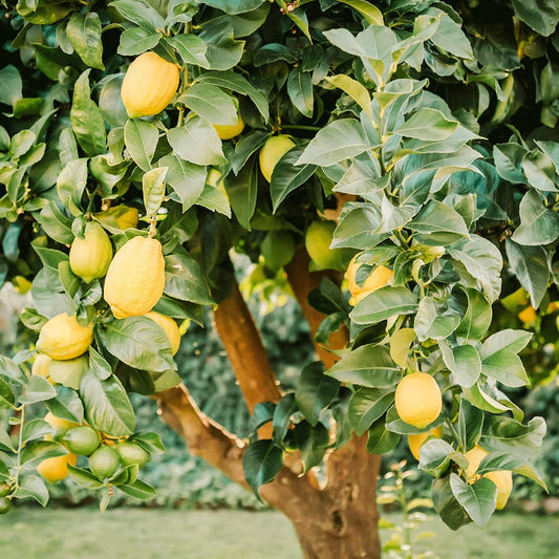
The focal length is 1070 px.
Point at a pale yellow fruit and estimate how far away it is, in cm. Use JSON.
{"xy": [135, 278], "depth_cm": 116.6}
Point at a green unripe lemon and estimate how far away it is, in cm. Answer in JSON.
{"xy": [91, 253], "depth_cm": 122.2}
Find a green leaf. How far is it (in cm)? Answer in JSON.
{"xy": [87, 119], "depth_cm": 125.2}
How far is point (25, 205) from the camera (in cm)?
133.8
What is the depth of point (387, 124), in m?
1.11
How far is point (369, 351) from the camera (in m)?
1.26
